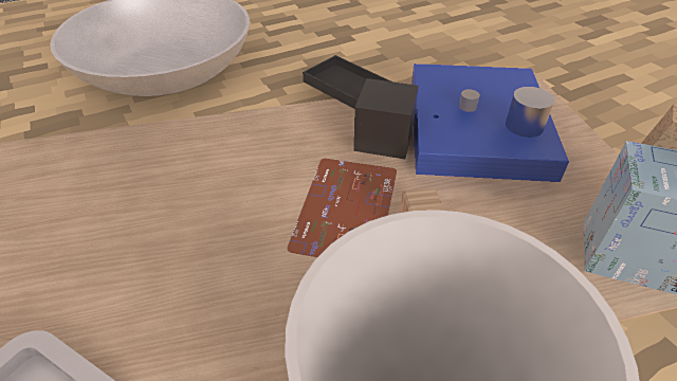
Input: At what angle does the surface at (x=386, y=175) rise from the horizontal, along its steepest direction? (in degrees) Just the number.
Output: 0
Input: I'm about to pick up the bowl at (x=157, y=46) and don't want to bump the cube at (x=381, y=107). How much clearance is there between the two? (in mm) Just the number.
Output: 112
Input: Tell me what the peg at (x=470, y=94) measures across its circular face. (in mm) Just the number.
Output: 13
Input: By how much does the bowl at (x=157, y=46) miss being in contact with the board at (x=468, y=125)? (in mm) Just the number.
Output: 140
